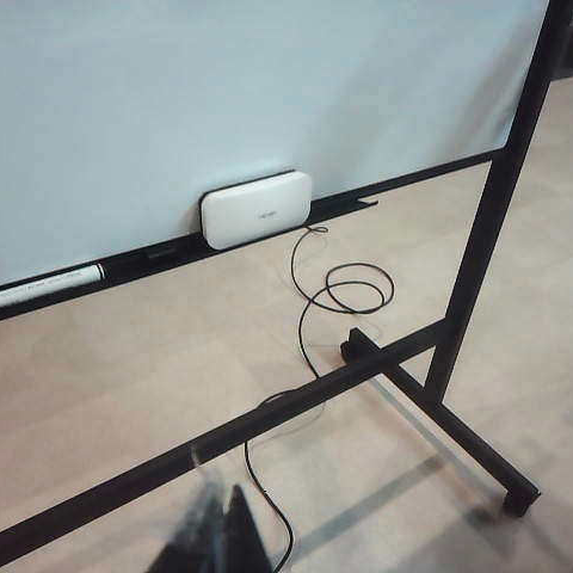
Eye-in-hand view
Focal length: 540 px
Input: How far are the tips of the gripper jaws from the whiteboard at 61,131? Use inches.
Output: Roughly 16.6 in.
